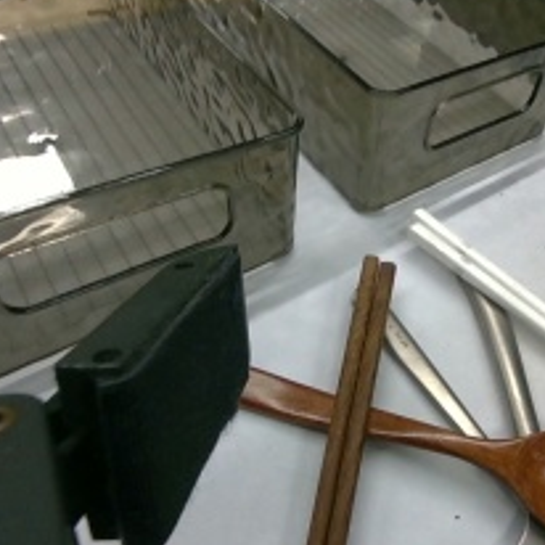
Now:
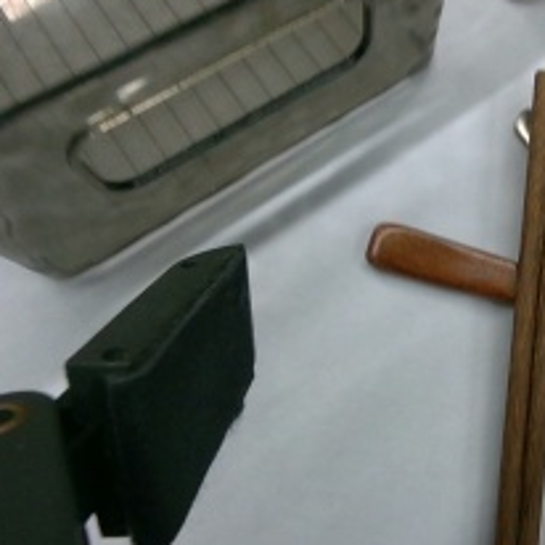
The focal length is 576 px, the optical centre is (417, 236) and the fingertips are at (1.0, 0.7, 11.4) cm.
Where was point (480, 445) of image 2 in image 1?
out of view
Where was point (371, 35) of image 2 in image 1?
[234, 220]
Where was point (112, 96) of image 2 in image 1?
[24, 232]
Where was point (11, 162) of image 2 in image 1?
out of view
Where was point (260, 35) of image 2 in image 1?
[148, 206]
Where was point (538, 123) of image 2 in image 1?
[362, 290]
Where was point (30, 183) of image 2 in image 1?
out of view
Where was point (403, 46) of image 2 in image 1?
[267, 234]
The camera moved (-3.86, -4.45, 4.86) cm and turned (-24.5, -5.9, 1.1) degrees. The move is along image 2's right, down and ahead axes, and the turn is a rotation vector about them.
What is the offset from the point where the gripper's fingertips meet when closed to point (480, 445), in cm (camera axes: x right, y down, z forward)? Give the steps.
In image 1: out of view, so can't triangulate
Estimated depth ~ 17.3 cm
Right of the camera = (x - centre x) * depth / focal length = (480 - 417) * 17.3 / 576 = 1.9 cm
Down from the camera = (y - centre y) * depth / focal length = (445 - 236) * 17.3 / 576 = 6.3 cm
Offset = (right, down, depth) - fingertips = (1.9, 6.3, 17.3) - (1.0, 0.7, 11.4) = (0.9, 5.6, 5.9) cm
Would closing now pinch that exact spot? no
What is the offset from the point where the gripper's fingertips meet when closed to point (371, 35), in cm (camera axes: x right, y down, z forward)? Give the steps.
In image 1: (234, 220)
Lens distortion: small
With the camera's turn undone = (234, 220) rotated by (24.5, 5.9, -1.1) degrees = (279, -38)
Parallax in x = 279 - 371 = -92 px
Pixels from centre = 279 - 417 = -138 px
Depth = (focal length * move right - pixels from centre * move ahead) / parallax = (576 * (-3.86) - (-138) * 4.86) / (-92) = (-2223.36 - (-670.68)) / (-92) = -1552.68 / (-92) = 16.9 cm
Right of the camera = (x - centre x) * depth / focal length = (371 - 417) * 16.9 / 576 = -1.3 cm
Down from the camera = (y - centre y) * depth / focal length = (35 - 236) * 16.9 / 576 = -5.9 cm
Offset = (right, down, depth) - fingertips = (-1.3, -5.9, 16.9) - (1.0, 0.7, 11.4) = (-2.3, -6.6, 5.5) cm
Would closing now pinch that exact spot? no
